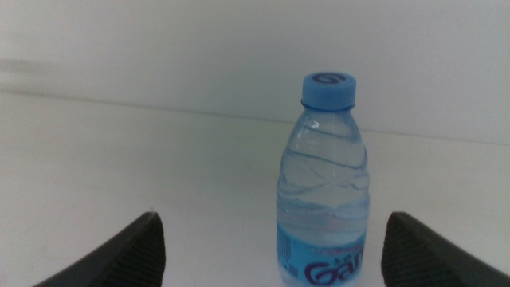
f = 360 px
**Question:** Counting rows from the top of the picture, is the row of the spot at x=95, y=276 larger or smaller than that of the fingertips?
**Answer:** The row number is larger for the spot at x=95, y=276.

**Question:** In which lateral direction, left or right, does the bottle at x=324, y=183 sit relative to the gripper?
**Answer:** Looks like right.

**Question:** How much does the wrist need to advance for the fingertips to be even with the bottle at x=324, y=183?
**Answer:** 111 mm ahead.

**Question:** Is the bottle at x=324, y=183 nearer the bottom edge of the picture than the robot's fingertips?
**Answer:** No.

